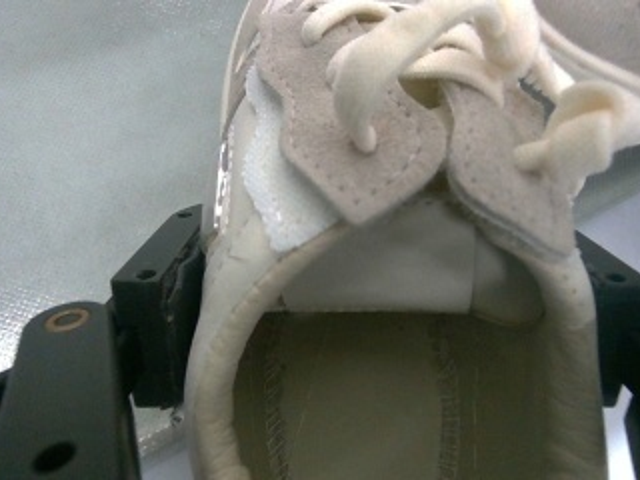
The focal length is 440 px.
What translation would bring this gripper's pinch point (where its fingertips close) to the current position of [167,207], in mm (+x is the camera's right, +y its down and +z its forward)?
(-54, -5, 25)

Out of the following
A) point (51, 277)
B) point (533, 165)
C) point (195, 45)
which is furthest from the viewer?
point (195, 45)

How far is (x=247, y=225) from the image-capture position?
64 millimetres

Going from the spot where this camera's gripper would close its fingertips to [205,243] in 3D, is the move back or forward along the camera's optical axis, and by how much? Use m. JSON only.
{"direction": "back", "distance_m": 0.022}

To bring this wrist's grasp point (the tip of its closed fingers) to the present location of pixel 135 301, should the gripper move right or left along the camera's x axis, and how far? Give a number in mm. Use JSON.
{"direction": "left", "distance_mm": 38}

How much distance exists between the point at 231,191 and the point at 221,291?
0.02 m

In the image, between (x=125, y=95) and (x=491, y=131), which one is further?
(x=125, y=95)

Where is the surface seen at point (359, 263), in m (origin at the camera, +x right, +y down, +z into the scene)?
(0.006, 0.003, 0.066)

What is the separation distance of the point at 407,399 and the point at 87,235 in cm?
10.0

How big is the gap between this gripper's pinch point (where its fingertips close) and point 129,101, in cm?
8.8

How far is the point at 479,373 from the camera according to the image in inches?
3.29

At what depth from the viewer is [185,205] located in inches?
5.24

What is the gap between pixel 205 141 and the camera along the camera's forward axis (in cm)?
14.0

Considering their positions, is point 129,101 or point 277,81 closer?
point 277,81

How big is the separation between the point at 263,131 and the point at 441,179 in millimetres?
28

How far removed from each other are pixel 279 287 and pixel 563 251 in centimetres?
4.0

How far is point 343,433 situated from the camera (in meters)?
0.09

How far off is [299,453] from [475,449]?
0.115ft

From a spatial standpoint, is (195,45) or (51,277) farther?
(195,45)

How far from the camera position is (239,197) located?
0.218 ft

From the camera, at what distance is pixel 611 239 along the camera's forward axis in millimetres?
144

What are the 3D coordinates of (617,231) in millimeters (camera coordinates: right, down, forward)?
(102, -3, 145)

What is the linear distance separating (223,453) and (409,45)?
0.209 feet

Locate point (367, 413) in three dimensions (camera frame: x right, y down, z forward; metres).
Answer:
(0.010, 0.037, 0.091)

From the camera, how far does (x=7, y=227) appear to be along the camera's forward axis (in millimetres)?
126

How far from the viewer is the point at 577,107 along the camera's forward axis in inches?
2.44

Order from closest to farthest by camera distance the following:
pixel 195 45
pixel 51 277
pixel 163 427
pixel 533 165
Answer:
pixel 533 165
pixel 163 427
pixel 51 277
pixel 195 45
